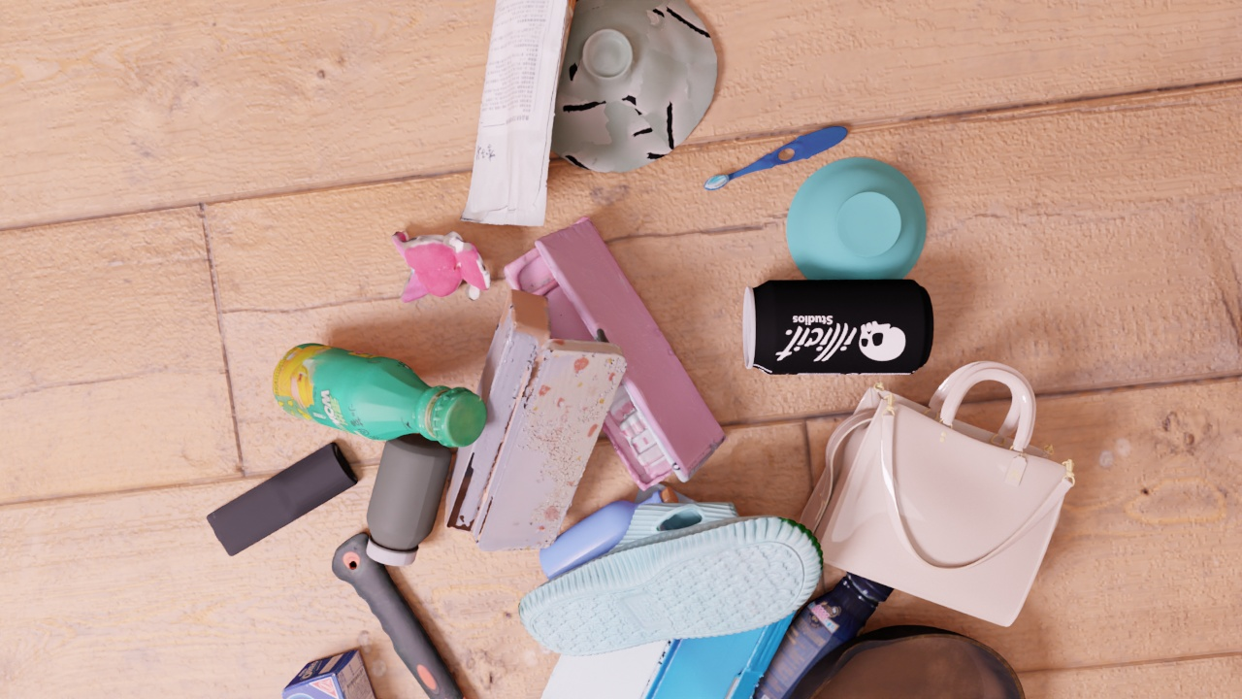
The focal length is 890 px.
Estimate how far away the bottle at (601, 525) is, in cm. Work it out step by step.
Opposite edges: (541, 569), (671, 487)
True size ≈ 13.4 cm
Size in pixels = sqrt((671 - 541)^2 + (569 - 487)^2) = 154 px
Depth = focal length * true size / size in pixels = 890 * 13.4 / 154 = 77.4 cm
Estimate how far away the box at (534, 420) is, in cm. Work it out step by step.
Opposite edges: (541, 296), (450, 528)
True size ≈ 20.5 cm
Size in pixels = sqrt((541 - 450)^2 + (528 - 296)^2) = 249 px
Depth = focal length * true size / size in pixels = 890 * 20.5 / 249 = 73.3 cm
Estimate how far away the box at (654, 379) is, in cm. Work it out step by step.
Opposite edges: (540, 237), (692, 476)
True size ≈ 23.7 cm
Size in pixels = sqrt((692 - 540)^2 + (476 - 237)^2) = 283 px
Depth = focal length * true size / size in pixels = 890 * 23.7 / 283 = 74.5 cm
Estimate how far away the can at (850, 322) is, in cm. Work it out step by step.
Opposite edges: (743, 326), (934, 326)
True size ≈ 16.1 cm
Size in pixels = 934 - 743 = 191 px
Depth = focal length * true size / size in pixels = 890 * 16.1 / 191 = 75.0 cm
